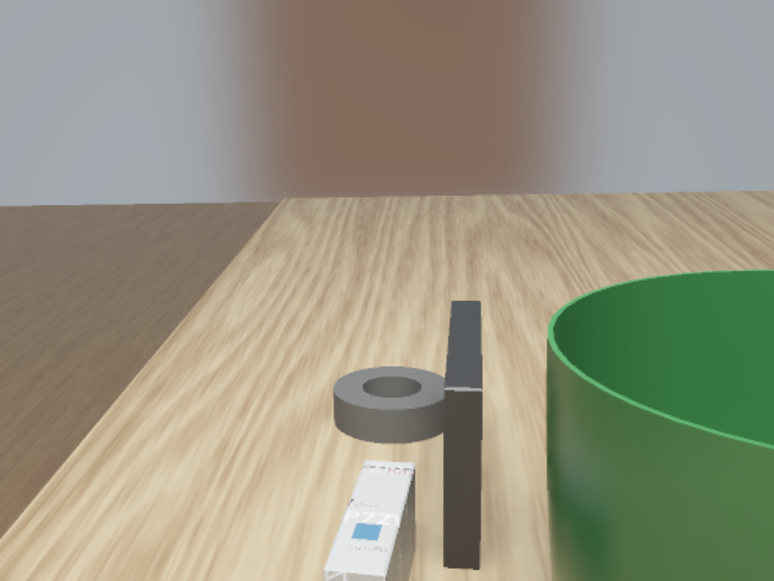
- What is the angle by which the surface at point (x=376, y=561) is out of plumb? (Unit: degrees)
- about 89 degrees
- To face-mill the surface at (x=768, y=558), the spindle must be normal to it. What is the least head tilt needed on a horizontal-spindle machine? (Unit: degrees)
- about 2 degrees
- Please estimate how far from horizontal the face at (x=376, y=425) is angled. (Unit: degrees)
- about 90 degrees
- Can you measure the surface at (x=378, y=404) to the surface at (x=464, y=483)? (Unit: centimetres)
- about 12.9 cm
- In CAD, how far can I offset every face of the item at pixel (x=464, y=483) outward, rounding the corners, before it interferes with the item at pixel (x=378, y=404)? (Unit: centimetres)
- about 1.1 cm
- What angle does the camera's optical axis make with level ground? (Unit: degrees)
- about 16 degrees
